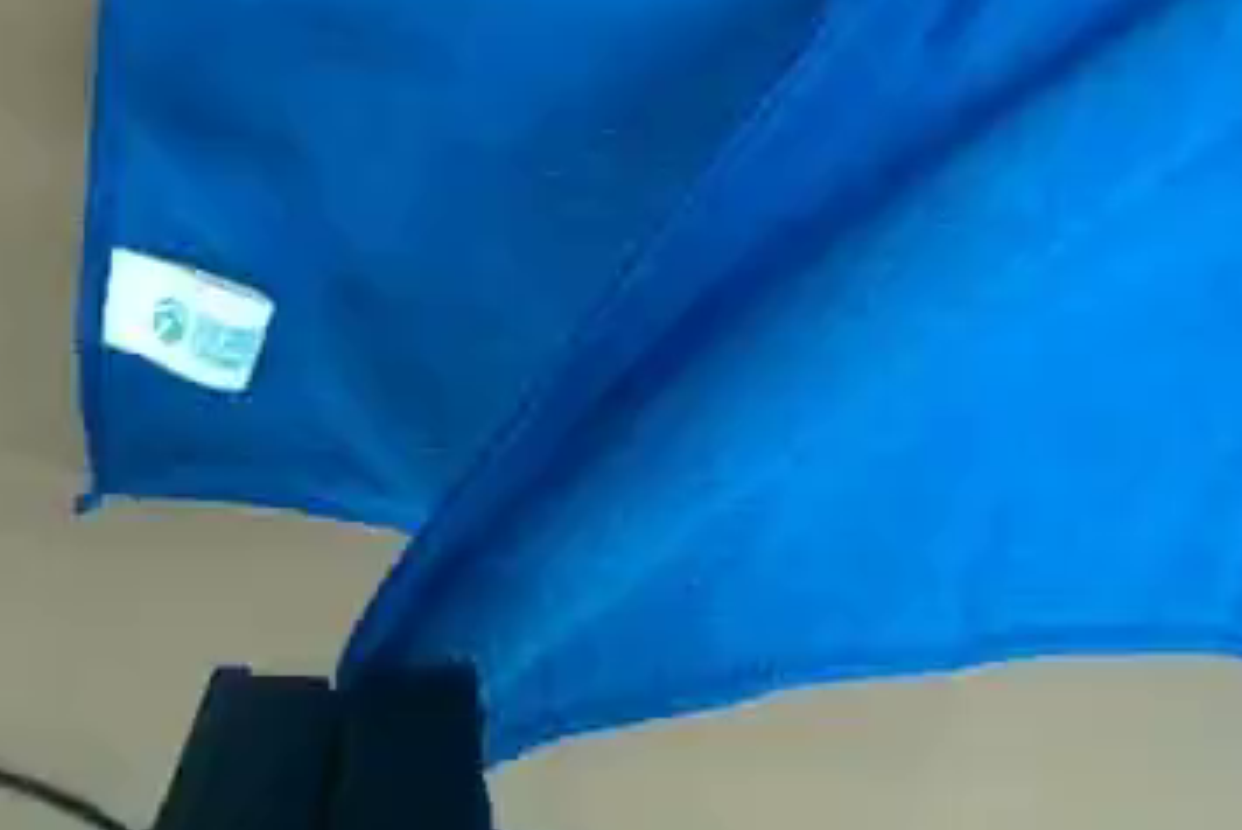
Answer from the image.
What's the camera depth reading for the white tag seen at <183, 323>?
Estimated at 28.2 cm.
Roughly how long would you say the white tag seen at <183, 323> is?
Approximately 3.3 cm.
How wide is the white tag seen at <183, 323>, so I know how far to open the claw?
It's about 2.2 cm across.
